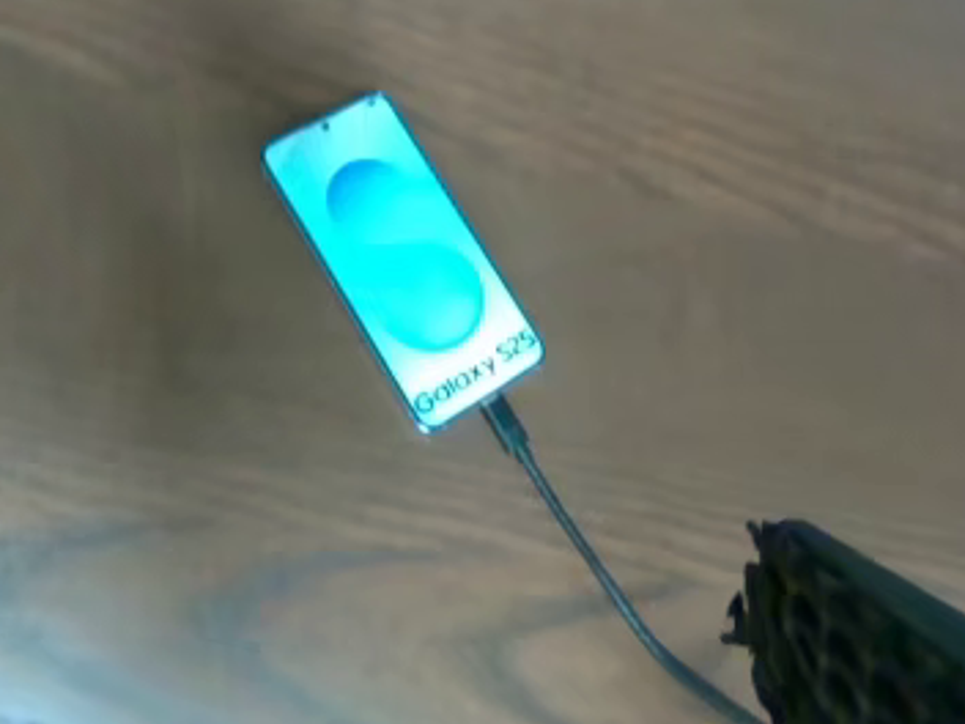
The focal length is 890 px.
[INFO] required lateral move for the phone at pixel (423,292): Right
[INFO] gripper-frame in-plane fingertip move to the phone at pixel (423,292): 0.030 meters to the right / 0.115 meters down
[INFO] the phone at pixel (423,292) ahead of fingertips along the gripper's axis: 0.275 meters
